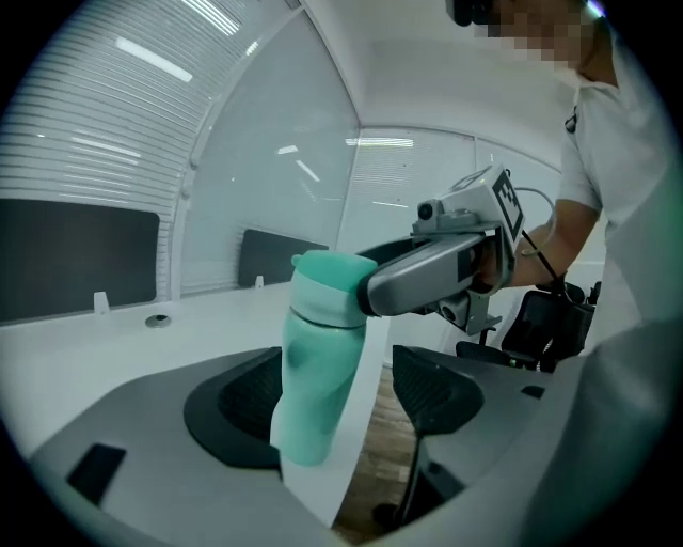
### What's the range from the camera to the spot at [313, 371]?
Around 9.5 centimeters

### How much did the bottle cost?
I can't tell the price of the bottle from the photo.

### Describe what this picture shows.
A teal bottle is held near a gripper's jaws in a bright white office space, while a person in a white shirt holds another gripper device against the bottle's top.

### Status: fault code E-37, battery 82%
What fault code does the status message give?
E-37

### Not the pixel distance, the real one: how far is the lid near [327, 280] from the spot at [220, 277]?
Around 63.7 centimeters

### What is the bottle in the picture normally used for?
It is normally used for carrying and drinking water or other beverages.

